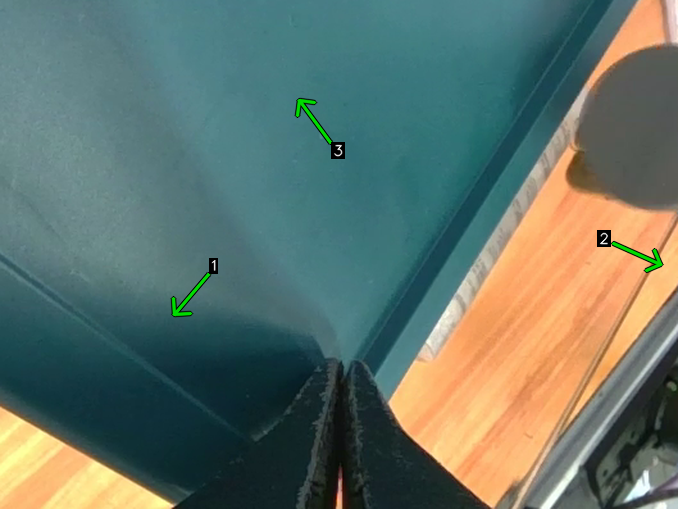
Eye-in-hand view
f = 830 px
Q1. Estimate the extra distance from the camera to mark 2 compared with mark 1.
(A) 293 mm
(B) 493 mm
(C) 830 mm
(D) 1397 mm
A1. (B) 493 mm

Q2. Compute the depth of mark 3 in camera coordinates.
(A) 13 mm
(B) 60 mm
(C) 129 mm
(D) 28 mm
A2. (C) 129 mm

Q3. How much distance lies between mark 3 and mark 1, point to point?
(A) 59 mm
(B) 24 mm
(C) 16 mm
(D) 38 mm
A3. (D) 38 mm

